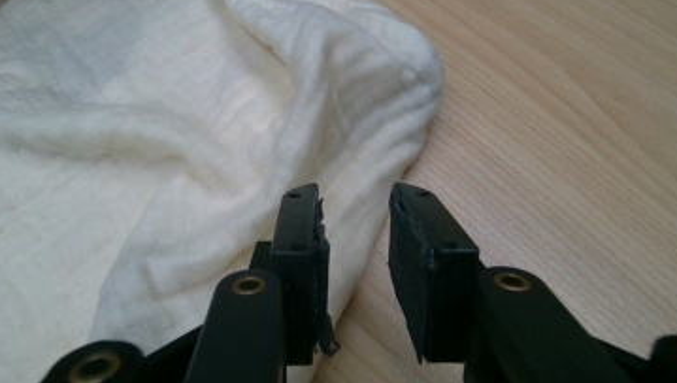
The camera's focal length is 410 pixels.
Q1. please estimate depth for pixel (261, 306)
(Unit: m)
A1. 0.063

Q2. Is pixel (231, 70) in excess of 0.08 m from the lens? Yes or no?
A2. Yes.

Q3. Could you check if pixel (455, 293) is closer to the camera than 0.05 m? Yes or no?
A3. No.

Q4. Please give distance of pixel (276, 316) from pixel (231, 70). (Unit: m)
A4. 0.132

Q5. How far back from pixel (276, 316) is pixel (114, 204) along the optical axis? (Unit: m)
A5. 0.086

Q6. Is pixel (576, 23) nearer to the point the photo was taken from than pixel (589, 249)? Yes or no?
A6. No.

